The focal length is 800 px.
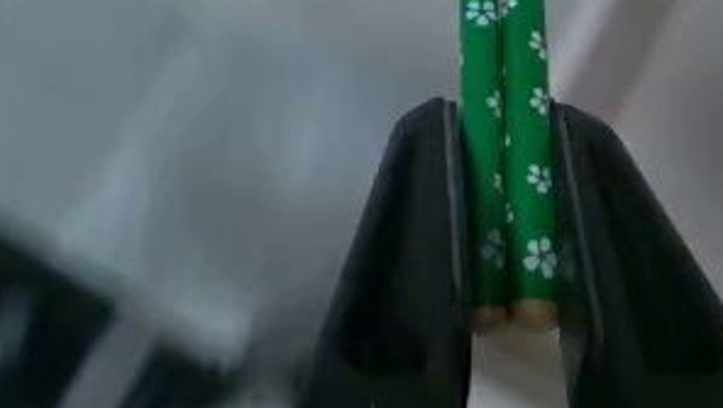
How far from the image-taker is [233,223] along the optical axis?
1.17 metres

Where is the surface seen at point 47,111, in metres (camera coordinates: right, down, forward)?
(-0.461, -0.140, 1.230)

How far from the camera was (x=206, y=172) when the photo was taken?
1.22 m

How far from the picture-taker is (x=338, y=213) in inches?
43.09

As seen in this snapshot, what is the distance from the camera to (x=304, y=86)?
1.18 m

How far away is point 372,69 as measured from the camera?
3.709ft

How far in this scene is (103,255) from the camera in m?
1.27

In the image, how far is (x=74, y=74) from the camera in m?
1.23

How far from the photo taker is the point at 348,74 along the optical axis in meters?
1.15

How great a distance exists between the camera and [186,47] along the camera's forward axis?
130.8 centimetres

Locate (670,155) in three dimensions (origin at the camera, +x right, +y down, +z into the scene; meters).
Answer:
(0.232, -0.036, 0.577)

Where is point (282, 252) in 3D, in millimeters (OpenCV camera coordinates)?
(-105, 65, 1119)
